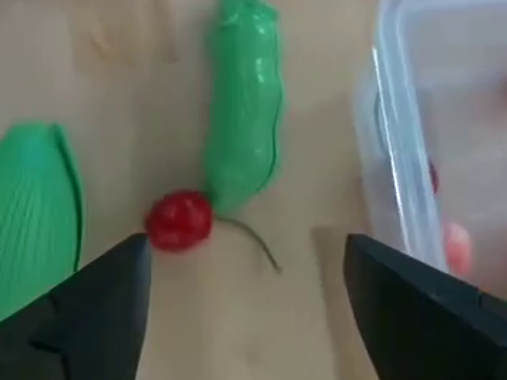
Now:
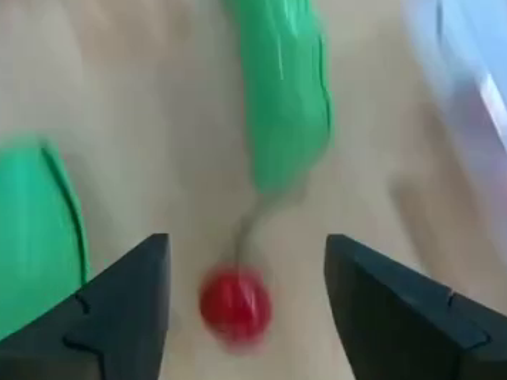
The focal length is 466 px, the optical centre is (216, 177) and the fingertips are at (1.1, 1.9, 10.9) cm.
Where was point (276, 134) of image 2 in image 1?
[227, 165]
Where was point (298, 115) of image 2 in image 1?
[249, 153]
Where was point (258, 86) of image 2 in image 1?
[221, 121]
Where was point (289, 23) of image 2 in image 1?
[258, 75]
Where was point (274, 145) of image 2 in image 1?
[223, 174]
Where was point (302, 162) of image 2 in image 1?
[243, 193]
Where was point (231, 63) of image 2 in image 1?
[204, 95]
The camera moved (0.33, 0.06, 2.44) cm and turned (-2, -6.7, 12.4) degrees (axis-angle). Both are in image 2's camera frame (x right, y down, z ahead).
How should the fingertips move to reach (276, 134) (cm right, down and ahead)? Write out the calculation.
Same point in image 1: (227, 165)
Lens distortion: small
Without the rotation = (227, 165) rotated by (2, 6.7, -12.4) degrees = (277, 141)
Disparity in y = 141 - 134 = 7 px, too small to triangulate
Depth by eye ~ 14.8 cm
Right of the camera = (x - centre x) * depth / focal length = (276 - 216) * 14.8 / 466 = 1.9 cm
Down from the camera = (y - centre y) * depth / focal length = (134 - 177) * 14.8 / 466 = -1.4 cm
From the fingertips = (right, down, depth) - fingertips = (1.9, -1.4, 14.8) - (1.1, 1.9, 10.9) = (0.8, -3.3, 3.9) cm
Between the fingers? no
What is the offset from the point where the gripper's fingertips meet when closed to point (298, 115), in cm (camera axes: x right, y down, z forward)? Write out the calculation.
Same point in image 1: (249, 153)
Lens distortion: small
Without the rotation = (249, 153) rotated by (2, 6.7, -12.4) degrees = (296, 124)
Disparity in y = 124 - 115 = 9 px, too small to triangulate
Depth by eye ~ 14.6 cm
Right of the camera = (x - centre x) * depth / focal length = (298 - 216) * 14.6 / 466 = 2.6 cm
Down from the camera = (y - centre y) * depth / focal length = (115 - 177) * 14.6 / 466 = -1.9 cm
From the fingertips = (right, down, depth) - fingertips = (2.6, -1.9, 14.6) - (1.1, 1.9, 10.9) = (1.5, -3.8, 3.7) cm
Between the fingers? no
